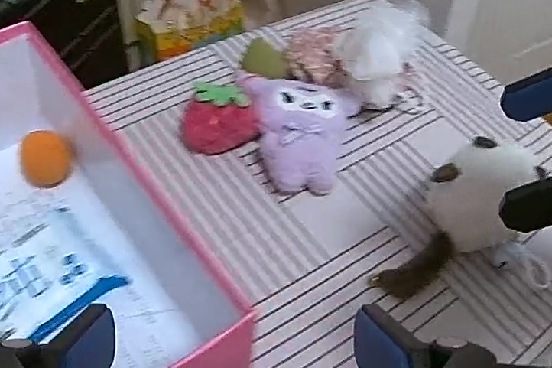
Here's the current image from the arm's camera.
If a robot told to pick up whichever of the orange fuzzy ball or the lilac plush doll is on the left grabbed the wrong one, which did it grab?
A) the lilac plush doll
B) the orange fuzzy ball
A
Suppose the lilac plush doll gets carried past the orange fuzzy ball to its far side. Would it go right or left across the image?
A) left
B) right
A
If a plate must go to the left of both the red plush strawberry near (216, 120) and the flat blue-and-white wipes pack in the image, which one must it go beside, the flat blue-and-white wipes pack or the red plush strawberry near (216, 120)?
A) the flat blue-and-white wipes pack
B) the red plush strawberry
A
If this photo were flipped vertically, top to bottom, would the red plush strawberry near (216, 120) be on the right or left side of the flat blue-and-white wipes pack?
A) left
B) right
B
